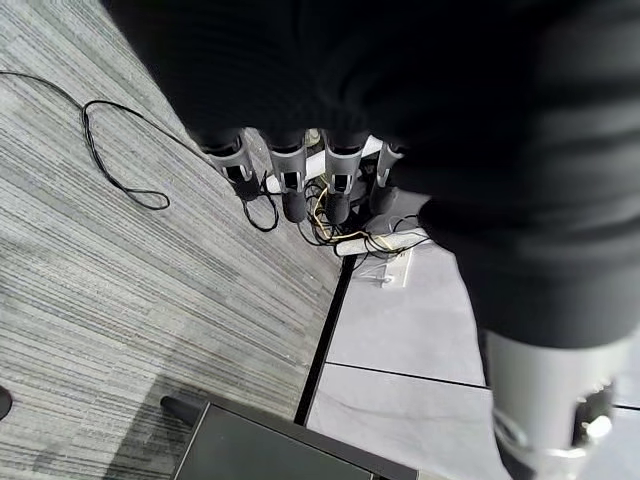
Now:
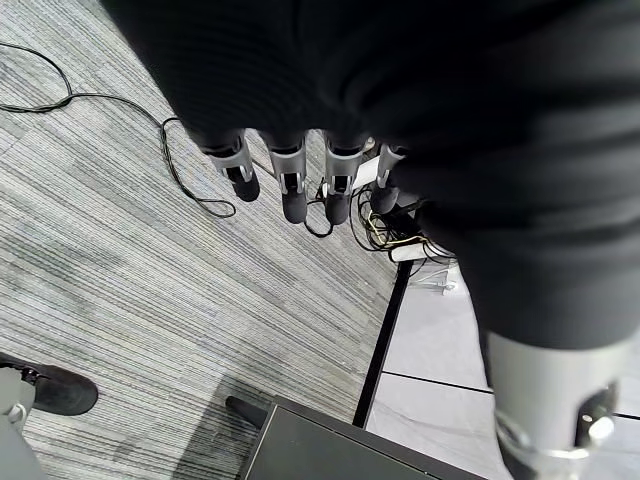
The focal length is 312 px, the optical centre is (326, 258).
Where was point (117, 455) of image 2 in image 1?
[37, 464]
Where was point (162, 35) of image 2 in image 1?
on the gripper
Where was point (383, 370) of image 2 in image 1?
[326, 361]
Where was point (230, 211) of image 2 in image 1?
[163, 203]
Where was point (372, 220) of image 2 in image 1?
[318, 215]
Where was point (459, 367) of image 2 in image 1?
[394, 355]
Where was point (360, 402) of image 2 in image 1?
[304, 393]
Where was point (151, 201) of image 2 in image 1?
[71, 190]
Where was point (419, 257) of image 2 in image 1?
[361, 252]
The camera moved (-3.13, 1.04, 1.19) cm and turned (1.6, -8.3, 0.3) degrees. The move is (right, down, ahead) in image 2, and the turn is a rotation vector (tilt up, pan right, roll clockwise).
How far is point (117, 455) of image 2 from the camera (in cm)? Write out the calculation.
Same point in image 1: (37, 464)
Lens distortion: small
With the camera's turn undone = (37, 464) rotated by (-1.6, 8.3, -0.3) degrees = (108, 454)
Disparity in x = 108 − 117 = -9 px, too small to triangulate
Estimated depth ≈ 60.6 cm
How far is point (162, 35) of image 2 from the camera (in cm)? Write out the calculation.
Same point in image 1: it moves with the camera, so can't triangulate
Estimated depth ≈ 6.1 cm
